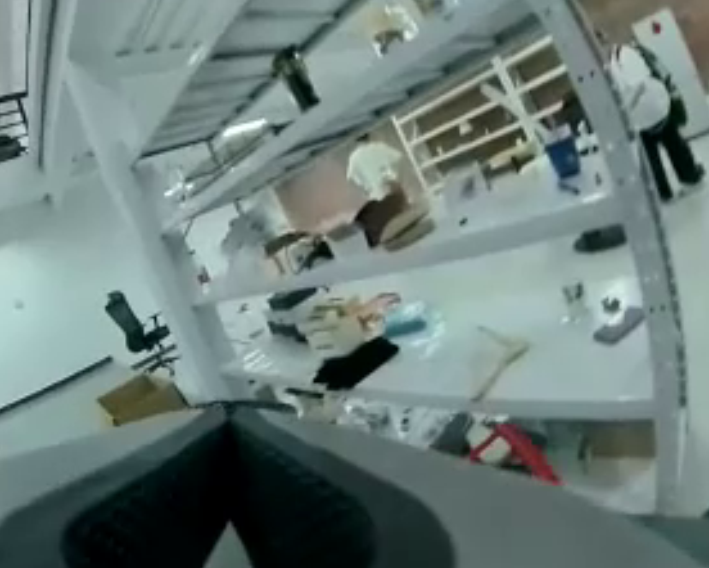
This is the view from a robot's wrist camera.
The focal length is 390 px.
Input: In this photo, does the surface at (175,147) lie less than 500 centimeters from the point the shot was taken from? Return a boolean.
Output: true
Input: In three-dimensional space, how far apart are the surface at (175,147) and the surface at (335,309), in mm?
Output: 1344 millimeters
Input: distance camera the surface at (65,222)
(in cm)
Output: 464.7 centimeters
